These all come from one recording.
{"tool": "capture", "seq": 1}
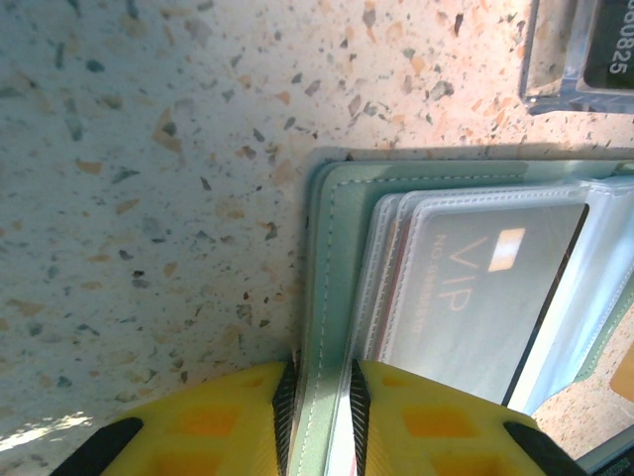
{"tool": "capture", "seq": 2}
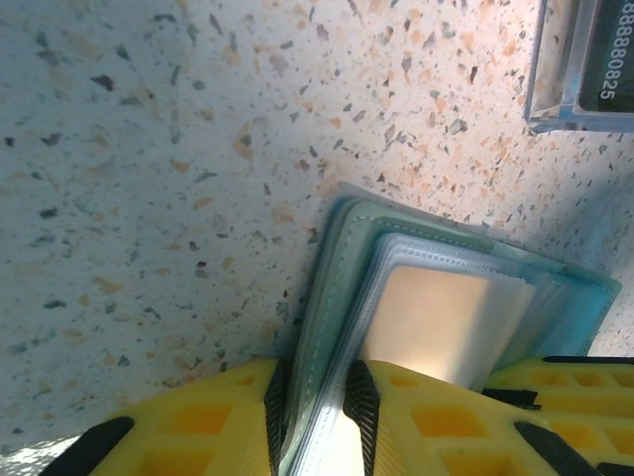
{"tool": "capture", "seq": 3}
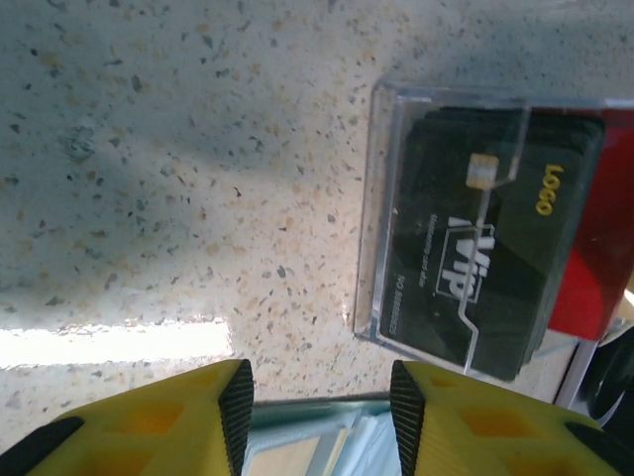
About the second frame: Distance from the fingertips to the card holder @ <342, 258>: thirty-one millimetres.
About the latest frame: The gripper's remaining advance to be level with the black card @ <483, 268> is forty-eight millimetres.
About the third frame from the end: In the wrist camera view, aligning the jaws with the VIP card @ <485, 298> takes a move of forty-five millimetres right and nine millimetres up.
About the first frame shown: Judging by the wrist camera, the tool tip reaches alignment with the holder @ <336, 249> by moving up.
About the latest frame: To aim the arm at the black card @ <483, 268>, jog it fifty-six millimetres right and two millimetres up.
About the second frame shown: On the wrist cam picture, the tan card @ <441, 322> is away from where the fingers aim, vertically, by four millimetres up.
